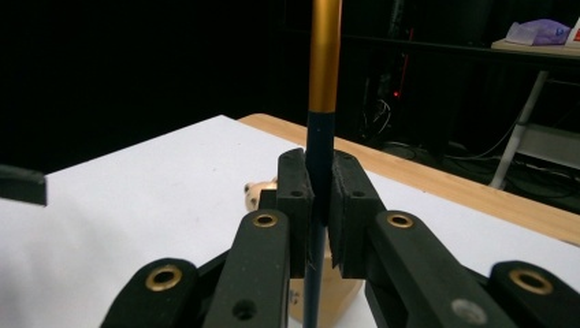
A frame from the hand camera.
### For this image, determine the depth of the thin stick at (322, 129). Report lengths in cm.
8.7

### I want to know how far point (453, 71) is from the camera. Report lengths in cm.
144.4

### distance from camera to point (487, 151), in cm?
161.8

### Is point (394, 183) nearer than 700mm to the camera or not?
Yes.

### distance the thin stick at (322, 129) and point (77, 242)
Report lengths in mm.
313

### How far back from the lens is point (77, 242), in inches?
11.5

